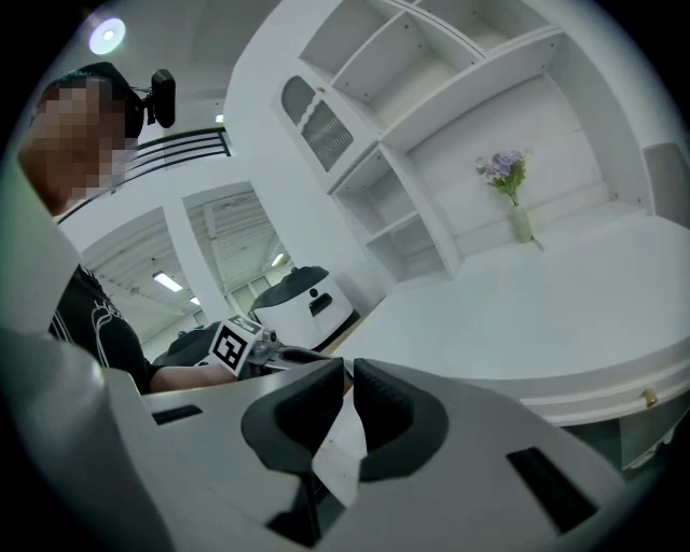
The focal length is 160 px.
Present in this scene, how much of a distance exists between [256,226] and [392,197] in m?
3.038

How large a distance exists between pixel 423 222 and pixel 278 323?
90.7cm

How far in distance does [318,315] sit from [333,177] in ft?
2.332

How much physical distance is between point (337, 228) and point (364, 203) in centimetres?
36.8

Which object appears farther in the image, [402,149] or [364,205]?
[364,205]

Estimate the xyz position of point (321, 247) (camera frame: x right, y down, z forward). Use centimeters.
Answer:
(-20.5, -23.4, 129.6)

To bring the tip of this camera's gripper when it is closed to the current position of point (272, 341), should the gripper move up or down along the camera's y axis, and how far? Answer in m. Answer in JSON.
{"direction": "down", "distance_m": 0.065}

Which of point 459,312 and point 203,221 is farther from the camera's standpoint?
point 203,221

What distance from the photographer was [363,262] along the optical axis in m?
1.088

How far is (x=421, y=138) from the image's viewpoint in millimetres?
508

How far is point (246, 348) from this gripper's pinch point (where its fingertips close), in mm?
175

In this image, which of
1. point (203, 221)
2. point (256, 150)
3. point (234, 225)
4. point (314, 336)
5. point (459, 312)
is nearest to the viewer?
point (459, 312)

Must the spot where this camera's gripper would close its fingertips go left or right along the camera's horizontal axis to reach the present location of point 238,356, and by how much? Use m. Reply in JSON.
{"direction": "left", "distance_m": 0.150}

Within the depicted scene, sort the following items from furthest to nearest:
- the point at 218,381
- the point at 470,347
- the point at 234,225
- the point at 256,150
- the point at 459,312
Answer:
the point at 234,225 → the point at 256,150 → the point at 459,312 → the point at 470,347 → the point at 218,381

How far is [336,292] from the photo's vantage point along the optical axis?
3.494 feet

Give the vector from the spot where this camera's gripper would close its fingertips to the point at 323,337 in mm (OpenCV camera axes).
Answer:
(-123, 292, 766)

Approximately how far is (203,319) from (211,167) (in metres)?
4.062

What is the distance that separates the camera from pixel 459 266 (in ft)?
1.839

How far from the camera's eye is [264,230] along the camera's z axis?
3287mm

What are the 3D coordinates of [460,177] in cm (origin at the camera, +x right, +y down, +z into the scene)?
(45.6, -39.8, 51.7)

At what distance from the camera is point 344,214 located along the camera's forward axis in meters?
0.678

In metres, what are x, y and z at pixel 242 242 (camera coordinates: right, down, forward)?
(-2.244, -0.733, 3.094)

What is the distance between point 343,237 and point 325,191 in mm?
469

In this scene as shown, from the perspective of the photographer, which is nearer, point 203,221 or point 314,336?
point 314,336

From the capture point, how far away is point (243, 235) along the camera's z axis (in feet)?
9.467

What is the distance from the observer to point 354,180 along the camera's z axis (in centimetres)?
61.8

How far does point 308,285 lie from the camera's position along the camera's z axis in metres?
0.935
